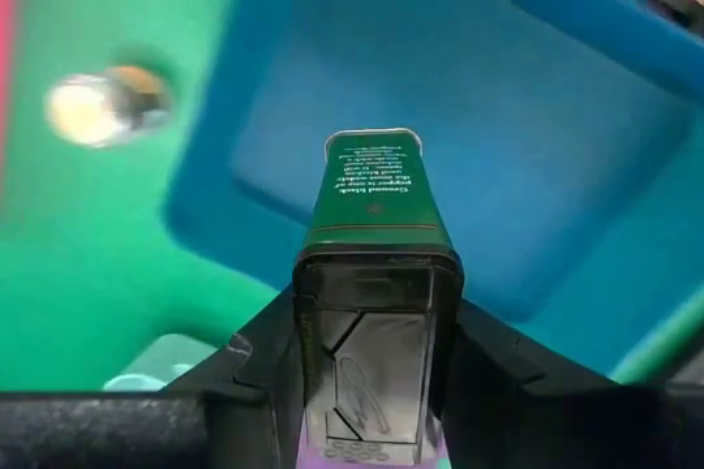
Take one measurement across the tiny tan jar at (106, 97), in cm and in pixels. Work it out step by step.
Physical size ≈ 3.8 cm
Edge pixels: (101, 71), (116, 144)
Size in pixels = sqrt((116 - 101)^2 + (144 - 71)^2) = 75 px
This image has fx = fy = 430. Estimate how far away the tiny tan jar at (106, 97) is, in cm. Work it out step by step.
Depth = focal length * physical size / size in pixels = 430 * 3.8 / 75 = 21.8 cm
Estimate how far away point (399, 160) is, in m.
0.12
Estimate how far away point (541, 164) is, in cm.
25.1
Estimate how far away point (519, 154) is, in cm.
25.0
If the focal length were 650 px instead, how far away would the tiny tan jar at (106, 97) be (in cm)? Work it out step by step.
Depth = focal length * physical size / size in pixels = 650 * 3.8 / 75 = 32.9 cm
